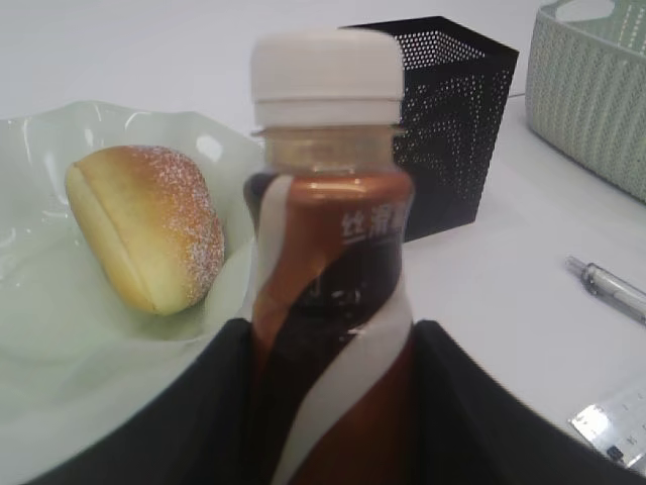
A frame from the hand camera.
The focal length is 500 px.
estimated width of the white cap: 1.6 cm
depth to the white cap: 8.7 cm
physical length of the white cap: 2.9 cm
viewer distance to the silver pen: 26.9 cm
